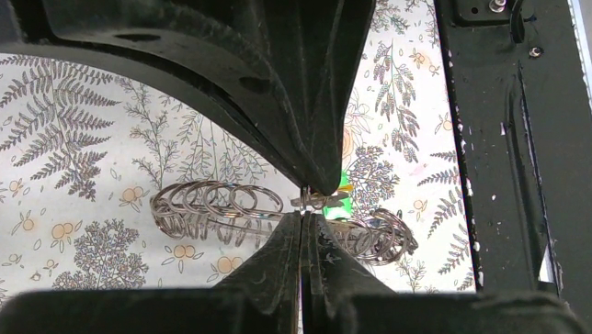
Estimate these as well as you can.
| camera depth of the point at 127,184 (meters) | 0.320 |
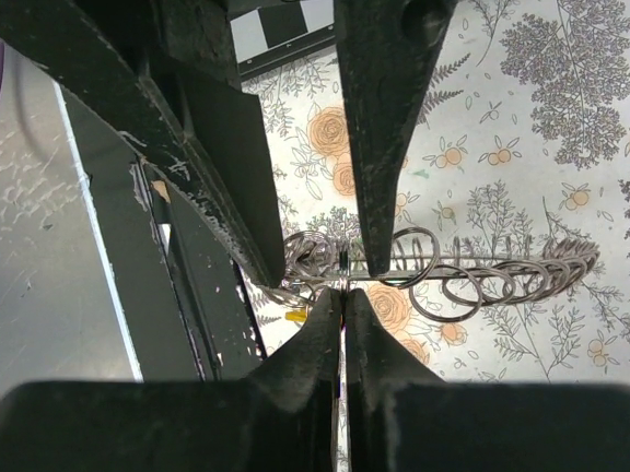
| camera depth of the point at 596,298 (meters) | 0.319 |
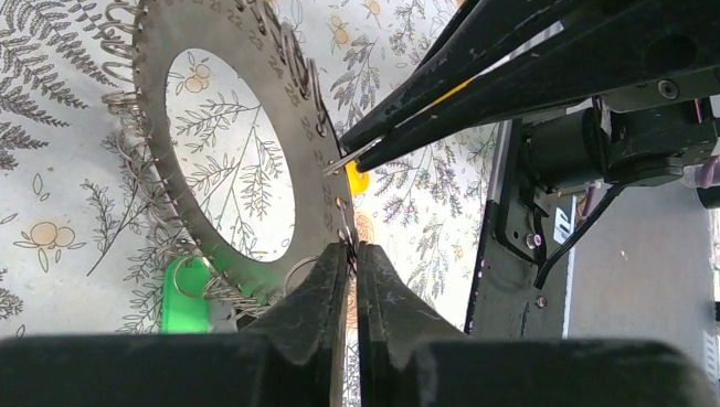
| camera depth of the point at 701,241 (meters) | 0.700 |
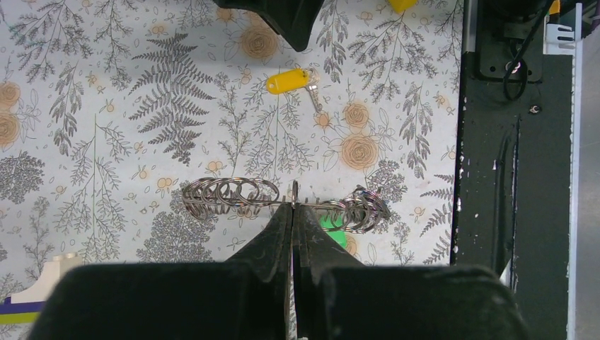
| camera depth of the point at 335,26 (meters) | 0.354 |
